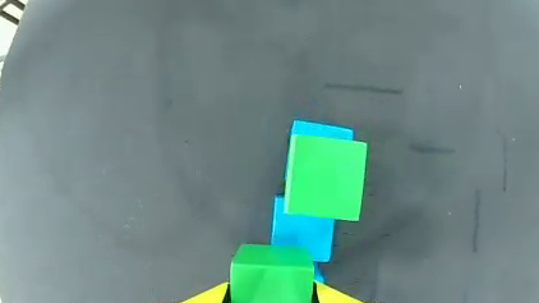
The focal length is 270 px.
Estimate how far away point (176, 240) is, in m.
0.158
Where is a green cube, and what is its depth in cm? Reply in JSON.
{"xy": [327, 168], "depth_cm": 9.9}
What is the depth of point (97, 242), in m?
0.159
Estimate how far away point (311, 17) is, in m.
0.154
